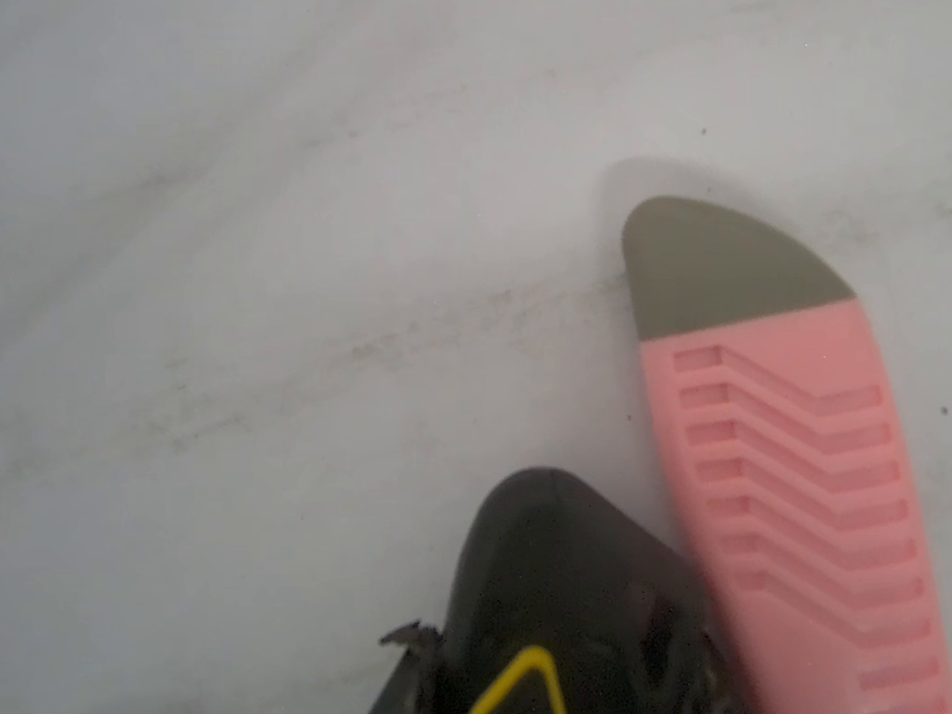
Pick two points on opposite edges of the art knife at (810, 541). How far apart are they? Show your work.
Physical size ≈ 3.1 cm
Edge pixels: (702, 570), (921, 513)
Size in pixels = √((921 - 702)² + (570 - 513)²) = 226 px
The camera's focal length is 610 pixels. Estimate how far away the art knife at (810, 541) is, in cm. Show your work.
Depth = focal length · physical size / size in pixels = 610 · 3.1 / 226 = 8.4 cm
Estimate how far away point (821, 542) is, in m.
0.084
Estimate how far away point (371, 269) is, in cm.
10.4
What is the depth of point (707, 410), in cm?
8.6
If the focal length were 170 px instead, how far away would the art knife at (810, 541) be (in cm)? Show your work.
Depth = focal length · physical size / size in pixels = 170 · 3.1 / 226 = 2.3 cm
